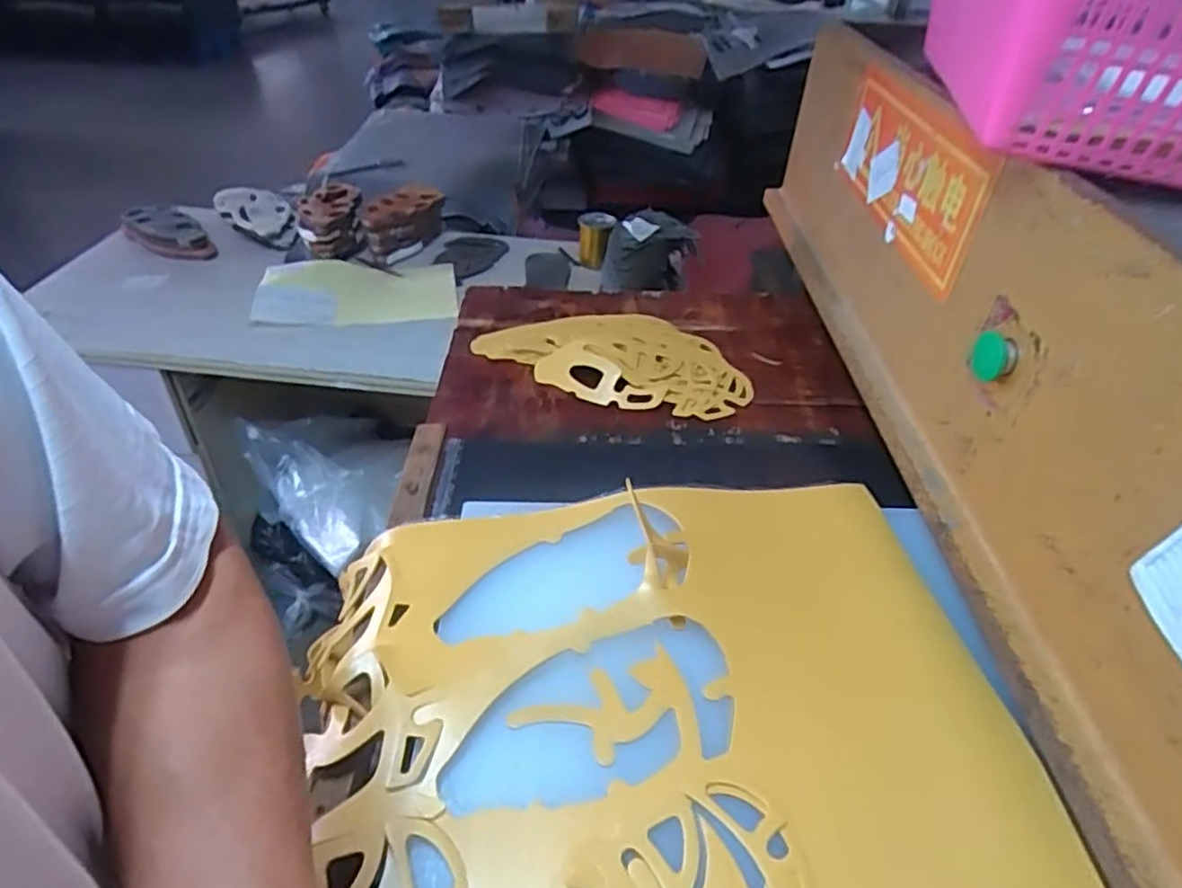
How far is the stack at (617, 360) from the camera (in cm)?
88.8
